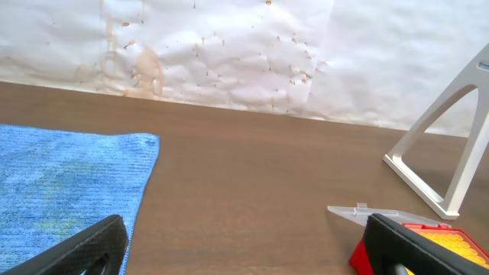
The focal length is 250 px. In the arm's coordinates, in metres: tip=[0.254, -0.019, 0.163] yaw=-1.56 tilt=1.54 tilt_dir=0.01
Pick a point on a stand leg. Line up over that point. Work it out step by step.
Stand leg: pixel (469, 162)
Spot straight below the gripper: below the picture
Offset right in the picture ≈ 0.351 m
Offset up in the picture ≈ 0.267 m
Picture right, in the arm's axes = (cos(yaw), sin(yaw)) = (cos(-1.56), sin(-1.56)) = (0.011, -1.000)
Picture up, in the arm's axes = (-sin(yaw), cos(yaw)) = (1.000, 0.011)
Move = offset right * picture right + offset up * picture up = 0.351 * (0.011, -1.000) + 0.267 * (1.000, 0.011) = (0.271, -0.348) m
Goal = tip + move = (0.254, -0.019) + (0.271, -0.348) = (0.525, -0.367) m
Length of the move = sqrt(0.271^2 + (-0.348)^2) = 0.441 m
Already lined up (within 0.02 m)? 0.441 >= 0.02, so no
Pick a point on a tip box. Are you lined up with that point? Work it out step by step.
Tip box: pixel (451, 241)
Spot straight below the gripper: below the picture
Offset right in the picture ≈ 0.251 m
Offset up in the picture ≈ 0.135 m
Picture right, in the arm's axes = (cos(yaw), sin(yaw)) = (cos(-1.56), sin(-1.56)) = (0.011, -1.000)
Picture up, in the arm's axes = (-sin(yaw), cos(yaw)) = (1.000, 0.011)
Move = offset right * picture right + offset up * picture up = 0.251 * (0.011, -1.000) + 0.135 * (1.000, 0.011) = (0.138, -0.250) m
Goal = tip + move = (0.254, -0.019) + (0.138, -0.250) = (0.392, -0.269) m
Length of the move = sqrt(0.138^2 + (-0.250)^2) = 0.286 m
Lined up (within 0.02 m)? 0.286 >= 0.02, so no
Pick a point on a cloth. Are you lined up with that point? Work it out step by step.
Cloth: pixel (62, 183)
Spot straight below the gripper: below the picture
Offset right in the picture ≈ -0.219 m
Offset up in the picture ≈ 0.173 m
Picture right, in the arm's axes = (cos(yaw), sin(yaw)) = (cos(-1.56), sin(-1.56)) = (0.011, -1.000)
Picture up, in the arm's axes = (-sin(yaw), cos(yaw)) = (1.000, 0.011)
Move = offset right * picture right + offset up * picture up = -0.219 * (0.011, -1.000) + 0.173 * (1.000, 0.011) = (0.171, 0.221) m
Goal = tip + move = (0.254, -0.019) + (0.171, 0.221) = (0.425, 0.202) m
Length of the move = sqrt(0.171^2 + 0.221^2) = 0.279 m
Lined up (within 0.02 m)? 0.279 >= 0.02, so no
